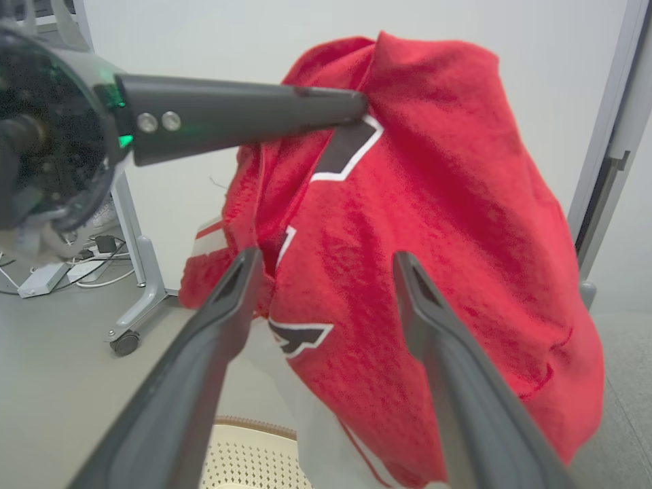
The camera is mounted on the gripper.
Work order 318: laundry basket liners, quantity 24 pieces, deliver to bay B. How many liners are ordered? The work order lists 24 pieces.
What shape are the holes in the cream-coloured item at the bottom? Small and round
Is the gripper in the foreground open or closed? The foreground gripper is open.
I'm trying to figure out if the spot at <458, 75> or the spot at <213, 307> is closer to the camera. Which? spot at <213, 307>
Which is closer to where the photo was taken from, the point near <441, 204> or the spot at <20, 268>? point near <441, 204>
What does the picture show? A robot arm holds up a red cloth with black and white markings in a room with pale walls, above what looks like a cream-coloured perforated basket, with another gripper's fingers in the foreground.
